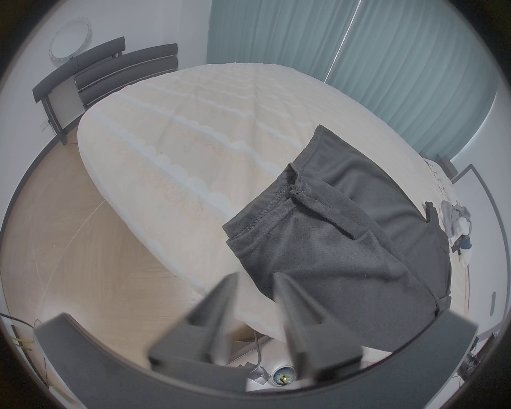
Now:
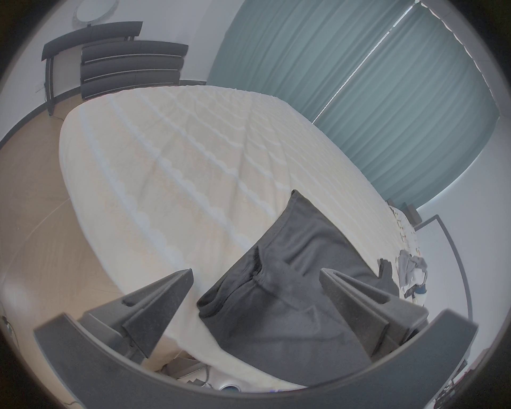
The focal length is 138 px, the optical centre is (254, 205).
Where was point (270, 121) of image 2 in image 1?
[277, 80]
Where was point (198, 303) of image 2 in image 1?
[225, 228]
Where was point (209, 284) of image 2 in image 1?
[238, 208]
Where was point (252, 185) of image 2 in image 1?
[271, 124]
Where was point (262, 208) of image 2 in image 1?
[286, 141]
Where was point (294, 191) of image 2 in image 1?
[318, 126]
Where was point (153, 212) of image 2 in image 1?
[173, 153]
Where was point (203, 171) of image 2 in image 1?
[218, 118]
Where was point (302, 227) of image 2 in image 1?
[334, 157]
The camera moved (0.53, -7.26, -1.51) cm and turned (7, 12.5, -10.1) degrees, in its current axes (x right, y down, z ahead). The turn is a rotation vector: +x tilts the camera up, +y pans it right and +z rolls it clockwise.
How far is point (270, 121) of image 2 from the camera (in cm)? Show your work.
Same point in image 1: (277, 80)
Lens distortion: too large to triangulate
Estimated depth ≈ 49.3 cm
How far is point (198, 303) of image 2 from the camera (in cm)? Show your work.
Same point in image 1: (225, 228)
Lens distortion: too large to triangulate
Estimated depth ≈ 11.6 cm
